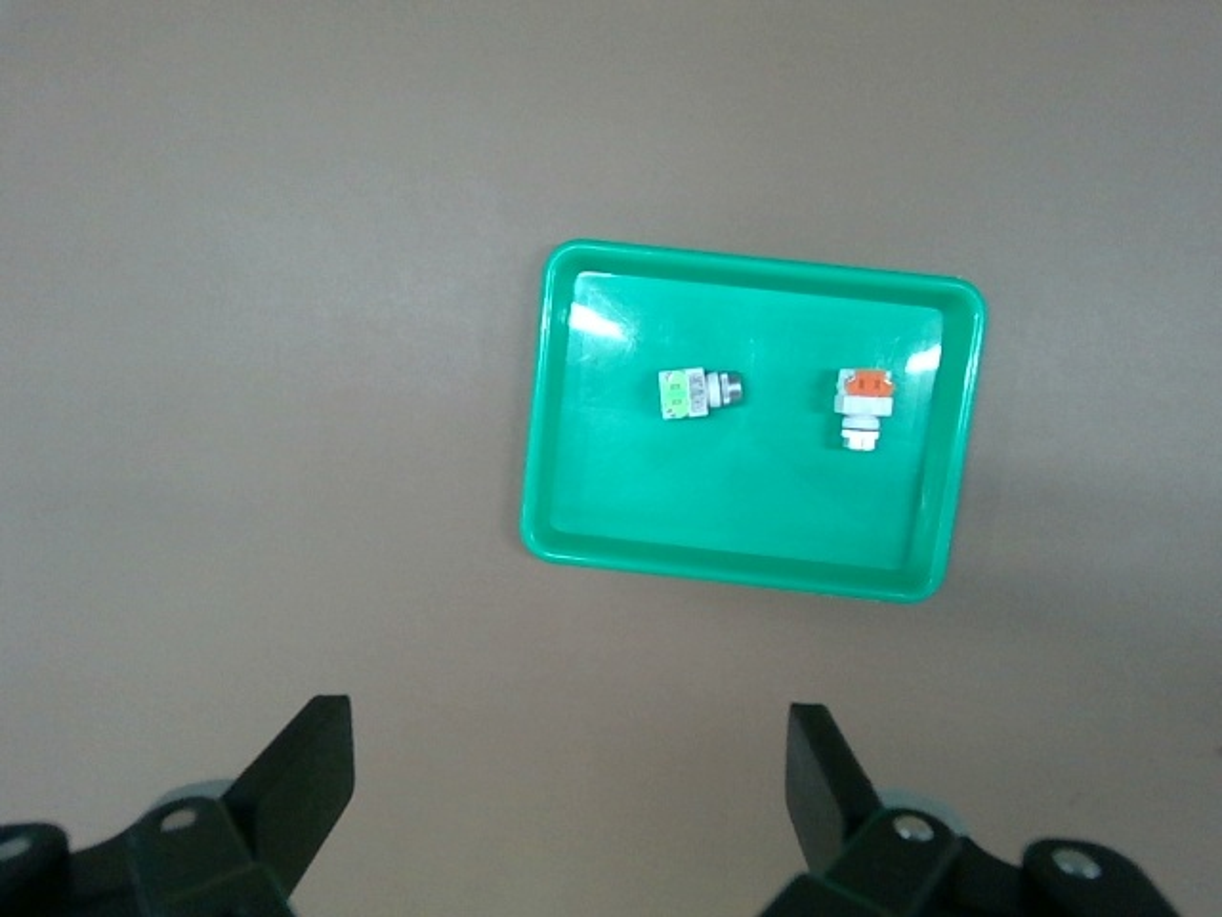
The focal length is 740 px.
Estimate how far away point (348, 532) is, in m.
0.62
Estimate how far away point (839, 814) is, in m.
0.12
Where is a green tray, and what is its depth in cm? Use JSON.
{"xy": [749, 495], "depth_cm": 60.3}
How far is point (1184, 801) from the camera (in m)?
0.62
